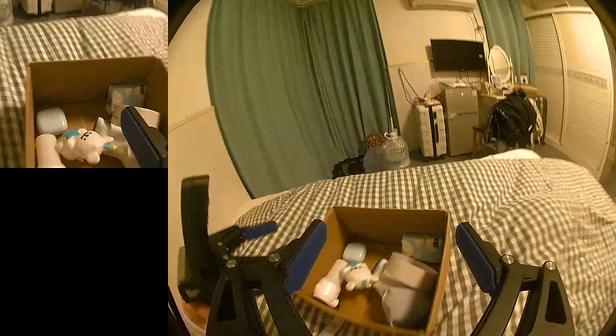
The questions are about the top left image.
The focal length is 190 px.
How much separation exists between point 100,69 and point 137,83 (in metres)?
0.09

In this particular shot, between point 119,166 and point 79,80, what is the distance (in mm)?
160

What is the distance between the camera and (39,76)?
0.28 m

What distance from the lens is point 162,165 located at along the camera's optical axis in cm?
7.4

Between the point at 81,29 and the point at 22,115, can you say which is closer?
the point at 22,115

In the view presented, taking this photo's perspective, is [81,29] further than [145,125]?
Yes

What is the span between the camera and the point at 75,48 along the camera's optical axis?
1.458 feet

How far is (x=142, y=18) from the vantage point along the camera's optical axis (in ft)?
1.95

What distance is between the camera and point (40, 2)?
1.75 m

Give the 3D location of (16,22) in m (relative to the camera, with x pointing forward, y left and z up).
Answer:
(1.734, 0.677, 0.615)

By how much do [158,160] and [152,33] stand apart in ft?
1.83

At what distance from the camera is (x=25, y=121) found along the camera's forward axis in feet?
0.96

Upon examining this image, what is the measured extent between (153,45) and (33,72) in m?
0.38

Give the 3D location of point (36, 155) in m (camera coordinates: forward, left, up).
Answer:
(0.257, 0.065, -0.107)

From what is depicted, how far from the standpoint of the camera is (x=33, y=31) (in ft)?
1.47

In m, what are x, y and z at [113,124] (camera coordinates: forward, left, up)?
(0.286, -0.047, -0.064)

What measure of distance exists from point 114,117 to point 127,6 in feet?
4.45

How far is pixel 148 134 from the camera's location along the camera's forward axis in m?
0.09

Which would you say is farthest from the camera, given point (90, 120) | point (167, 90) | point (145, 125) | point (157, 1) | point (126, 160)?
point (157, 1)

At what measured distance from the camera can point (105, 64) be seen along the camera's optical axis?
29.0 centimetres

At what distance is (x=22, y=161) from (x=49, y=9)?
1866 mm

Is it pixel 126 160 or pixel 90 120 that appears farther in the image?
pixel 90 120

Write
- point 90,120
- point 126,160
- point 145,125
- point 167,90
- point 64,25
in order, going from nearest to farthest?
point 145,125, point 126,160, point 167,90, point 90,120, point 64,25
